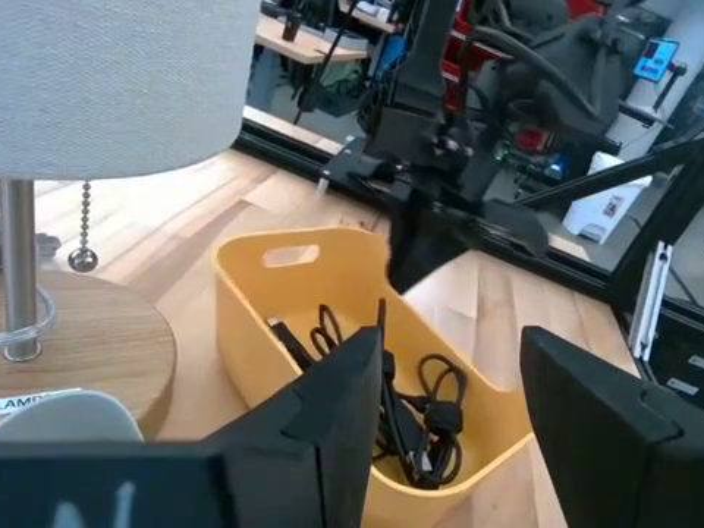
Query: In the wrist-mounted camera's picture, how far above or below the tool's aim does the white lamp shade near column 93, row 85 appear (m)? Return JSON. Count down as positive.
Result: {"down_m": -0.058}
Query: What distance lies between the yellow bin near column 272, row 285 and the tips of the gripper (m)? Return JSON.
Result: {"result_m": 0.253}
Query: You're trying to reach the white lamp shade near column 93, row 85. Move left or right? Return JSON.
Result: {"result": "left"}
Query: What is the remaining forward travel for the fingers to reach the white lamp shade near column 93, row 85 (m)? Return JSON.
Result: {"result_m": 0.038}
